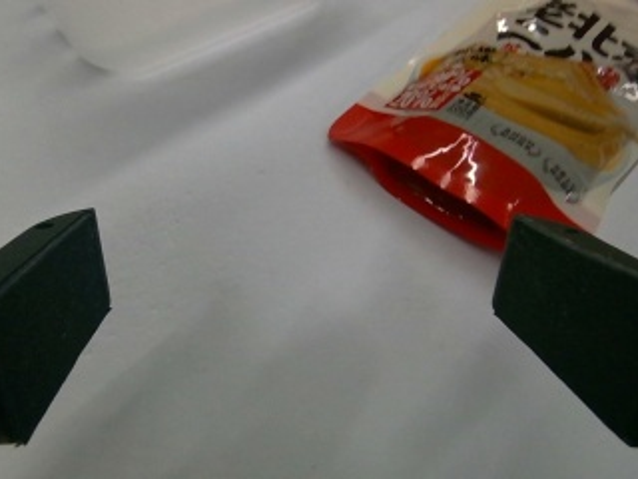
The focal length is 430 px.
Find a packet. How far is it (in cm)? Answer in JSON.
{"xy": [507, 130], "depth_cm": 13.8}
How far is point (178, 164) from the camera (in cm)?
15.8
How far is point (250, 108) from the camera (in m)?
0.173
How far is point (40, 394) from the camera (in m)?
0.071
